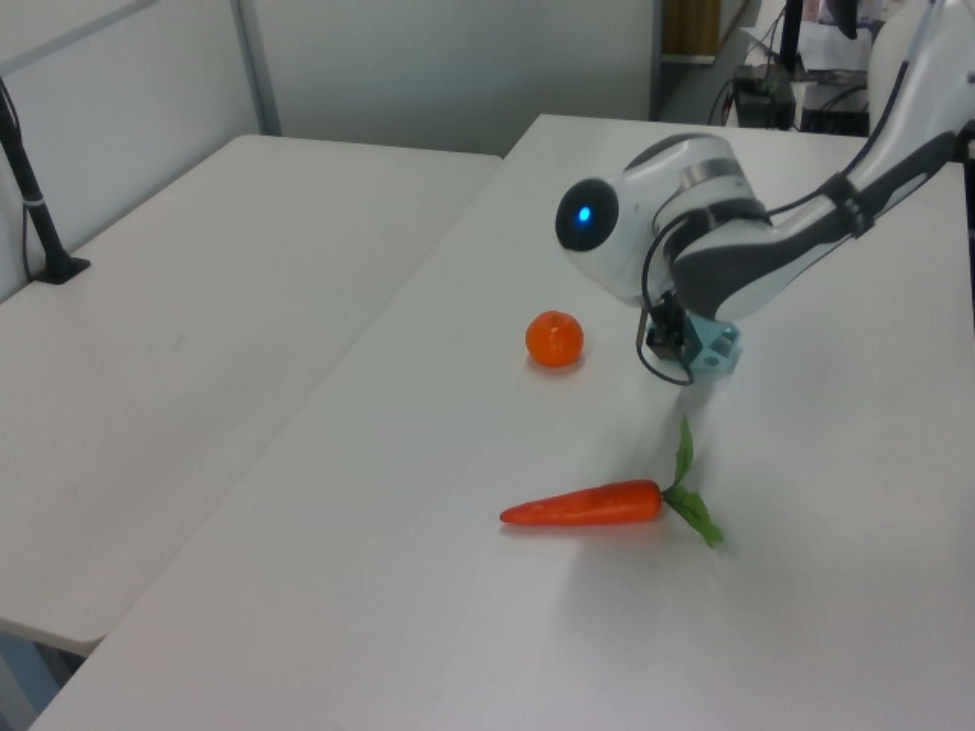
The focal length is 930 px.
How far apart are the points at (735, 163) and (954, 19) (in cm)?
20.5
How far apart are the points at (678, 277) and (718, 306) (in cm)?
4.7
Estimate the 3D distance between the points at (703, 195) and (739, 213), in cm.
3.6
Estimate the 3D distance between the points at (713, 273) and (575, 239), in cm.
12.9
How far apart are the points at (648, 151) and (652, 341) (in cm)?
24.6
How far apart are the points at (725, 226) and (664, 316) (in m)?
0.239
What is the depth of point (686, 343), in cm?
111.5
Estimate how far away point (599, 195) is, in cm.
84.0
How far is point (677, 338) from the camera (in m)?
1.091
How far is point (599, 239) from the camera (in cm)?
83.7
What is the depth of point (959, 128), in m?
0.782
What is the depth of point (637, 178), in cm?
84.4
